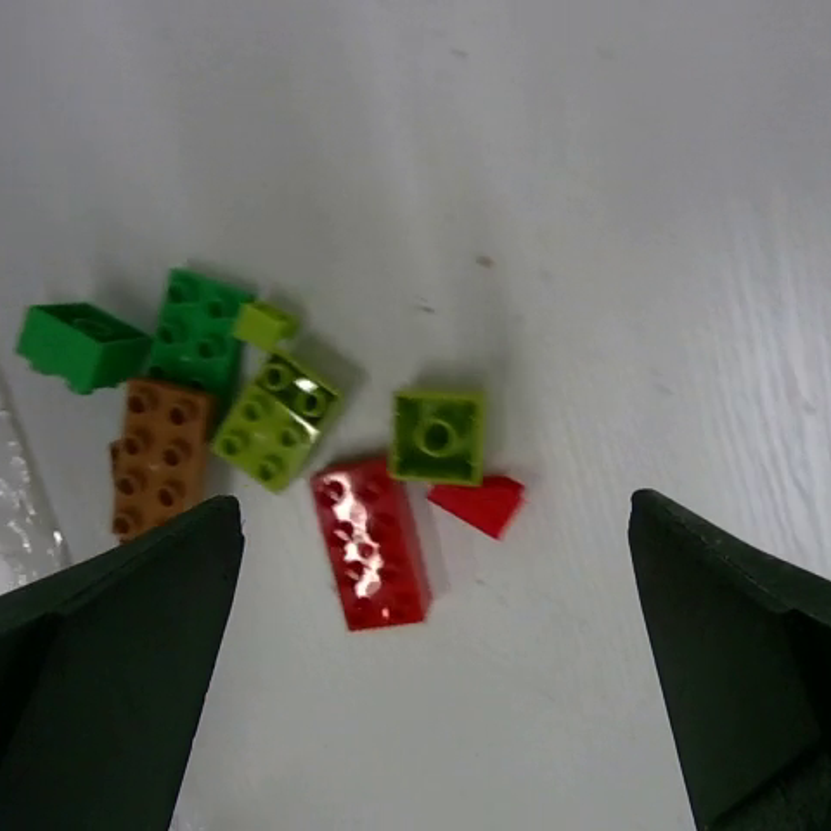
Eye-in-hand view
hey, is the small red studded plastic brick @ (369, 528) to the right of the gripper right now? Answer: No.
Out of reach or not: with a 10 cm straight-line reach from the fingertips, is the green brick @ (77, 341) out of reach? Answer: Yes.
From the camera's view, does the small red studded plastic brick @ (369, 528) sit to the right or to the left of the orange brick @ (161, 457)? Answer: right
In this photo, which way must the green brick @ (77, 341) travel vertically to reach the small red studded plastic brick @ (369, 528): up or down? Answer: down
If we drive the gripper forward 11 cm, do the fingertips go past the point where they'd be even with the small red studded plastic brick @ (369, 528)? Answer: Yes.
